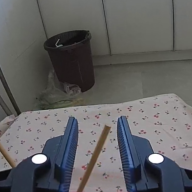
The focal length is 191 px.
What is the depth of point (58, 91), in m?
0.98
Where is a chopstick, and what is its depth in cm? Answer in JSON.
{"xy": [93, 161], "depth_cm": 21.2}
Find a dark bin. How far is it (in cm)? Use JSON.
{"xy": [72, 57], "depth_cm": 93.7}
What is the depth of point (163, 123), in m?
0.43
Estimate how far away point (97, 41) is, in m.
1.17
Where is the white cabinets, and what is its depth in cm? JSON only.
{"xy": [131, 1], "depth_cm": 100.7}
